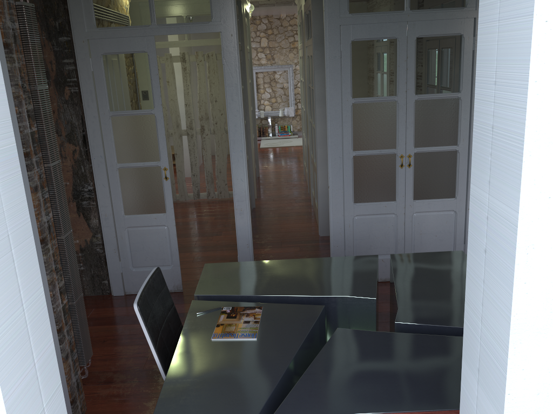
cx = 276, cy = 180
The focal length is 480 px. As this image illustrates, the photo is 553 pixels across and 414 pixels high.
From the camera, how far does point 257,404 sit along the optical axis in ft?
6.09

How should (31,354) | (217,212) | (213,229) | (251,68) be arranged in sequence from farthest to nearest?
(251,68), (217,212), (213,229), (31,354)

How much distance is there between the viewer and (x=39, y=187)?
2.41 metres

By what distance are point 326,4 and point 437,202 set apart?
6.09 feet

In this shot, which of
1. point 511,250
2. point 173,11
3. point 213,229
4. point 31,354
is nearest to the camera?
point 511,250

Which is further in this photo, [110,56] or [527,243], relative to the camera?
[110,56]

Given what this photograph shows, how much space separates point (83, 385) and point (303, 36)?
16.2 feet

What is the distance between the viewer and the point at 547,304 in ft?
3.56

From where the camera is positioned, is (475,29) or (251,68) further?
(251,68)

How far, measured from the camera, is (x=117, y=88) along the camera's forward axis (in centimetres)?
381

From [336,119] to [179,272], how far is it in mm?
1891

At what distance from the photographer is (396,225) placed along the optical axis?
410 centimetres

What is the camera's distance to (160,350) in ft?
7.40

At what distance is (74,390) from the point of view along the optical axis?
268 centimetres

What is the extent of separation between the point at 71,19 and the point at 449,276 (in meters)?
3.27

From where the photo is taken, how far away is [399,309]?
2.49m

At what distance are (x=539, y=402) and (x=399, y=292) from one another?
1.51 metres

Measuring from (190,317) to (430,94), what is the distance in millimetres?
2558

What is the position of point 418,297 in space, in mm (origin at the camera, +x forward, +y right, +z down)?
(2589, 770, 637)

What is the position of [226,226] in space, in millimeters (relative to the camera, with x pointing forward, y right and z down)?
(5871, -620, 564)

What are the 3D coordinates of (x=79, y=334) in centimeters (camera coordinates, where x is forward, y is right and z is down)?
(272, -112, 88)

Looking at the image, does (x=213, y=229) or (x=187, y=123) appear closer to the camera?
(x=213, y=229)

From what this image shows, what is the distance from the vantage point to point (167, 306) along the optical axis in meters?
2.51
